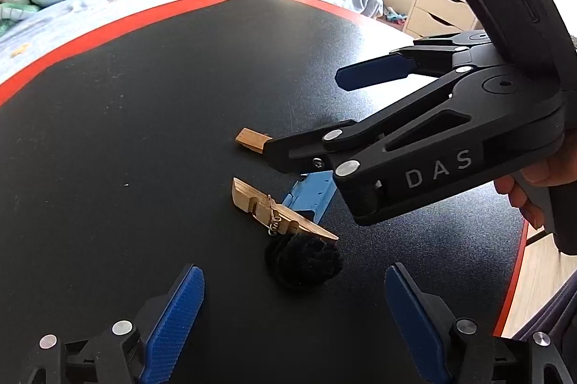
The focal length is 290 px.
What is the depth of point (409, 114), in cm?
10.1
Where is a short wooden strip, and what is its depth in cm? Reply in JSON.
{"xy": [252, 140], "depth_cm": 17.9}
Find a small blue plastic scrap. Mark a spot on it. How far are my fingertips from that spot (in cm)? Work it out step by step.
Where the fingertips would meet: pixel (293, 269), depth: about 13.1 cm
Small blue plastic scrap: pixel (307, 201), depth: about 15.5 cm
Ahead = object depth - fingertip depth = 15.5 - 13.1 = 2.4 cm
Right of the fingertips: about 0.8 cm
Down from the fingertips: about -3.2 cm
Straight-line distance = sqrt(ahead^2 + right^2 + down^2) = sqrt(2.4^2 + 0.8^2 + (-3.2)^2) = 4.1 cm
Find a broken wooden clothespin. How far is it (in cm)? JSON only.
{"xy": [277, 209], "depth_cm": 14.0}
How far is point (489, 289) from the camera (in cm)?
14.4
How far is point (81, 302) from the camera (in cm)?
10.9
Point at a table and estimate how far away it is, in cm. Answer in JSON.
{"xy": [82, 170], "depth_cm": 15.4}
